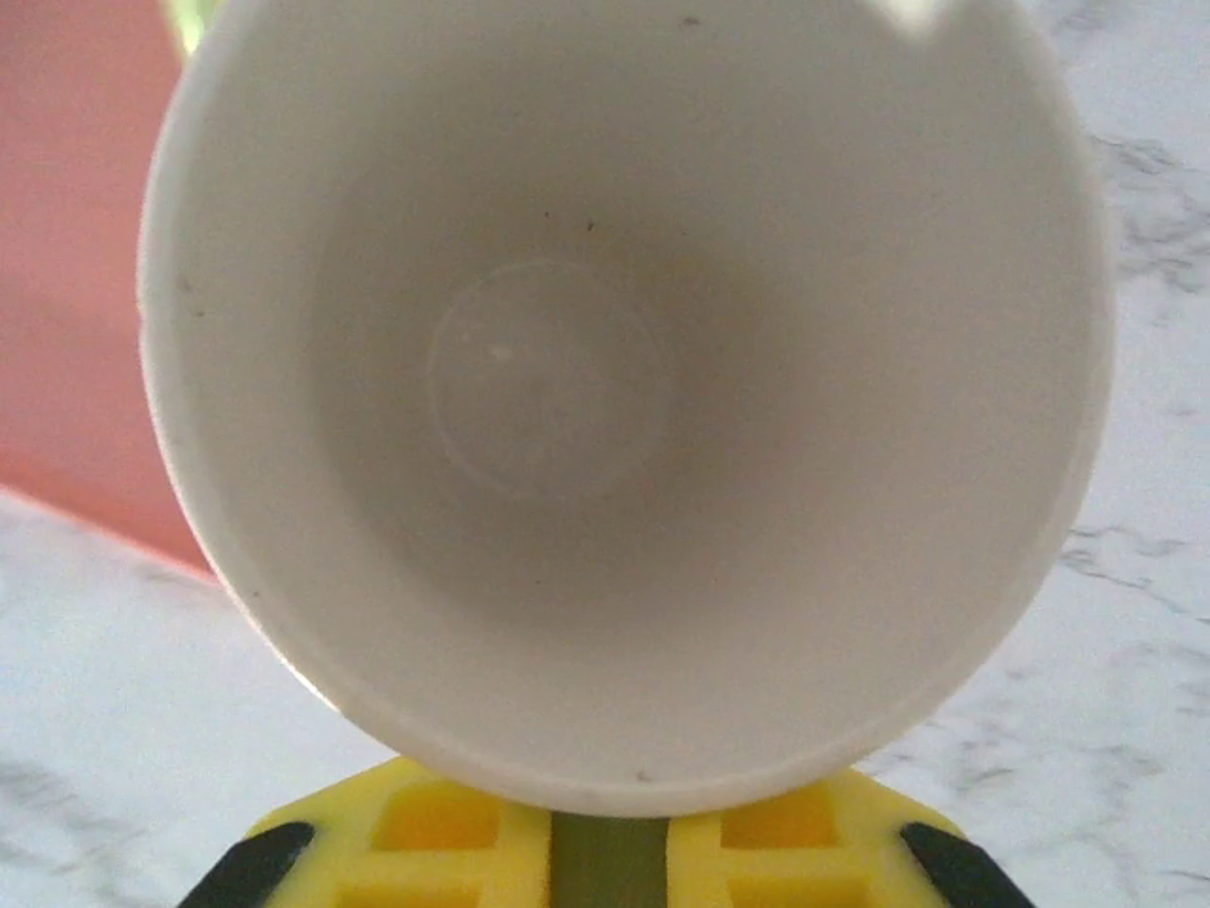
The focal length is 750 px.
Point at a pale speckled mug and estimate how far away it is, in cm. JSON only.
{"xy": [628, 360], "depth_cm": 14.8}
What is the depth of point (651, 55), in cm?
8.3
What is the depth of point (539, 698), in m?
0.070
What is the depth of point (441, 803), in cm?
6.9
